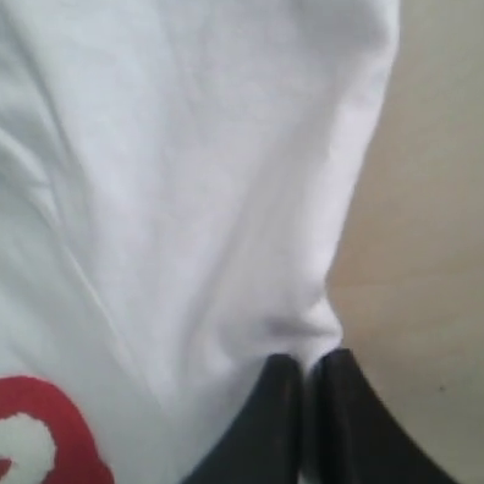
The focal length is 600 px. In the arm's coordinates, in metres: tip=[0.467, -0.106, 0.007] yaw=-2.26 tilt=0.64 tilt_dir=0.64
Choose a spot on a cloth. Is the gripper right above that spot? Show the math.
Cloth: pixel (146, 135)
Where the gripper would land: (339, 389)
Gap right in the picture: about -0.049 m
Gap up in the picture: about 0.052 m
Picture right, in the arm's axes = (cos(yaw), sin(yaw)) = (cos(-2.26), sin(-2.26)) = (-0.636, -0.772)
Picture up, in the arm's axes = (-sin(yaw), cos(yaw)) = (0.772, -0.636)
Move = gap right * picture right + gap up * picture up = -0.049 * (-0.636, -0.772) + 0.052 * (0.772, -0.636) = (0.071, 0.005) m
New position = tip + move = (0.467, -0.106) + (0.071, 0.005) = (0.538, -0.101) m
Distance to move = sqrt(0.071^2 + 0.005^2) = 0.071 m
Lined up (within 0.02 m)? 0.071 >= 0.02, so no
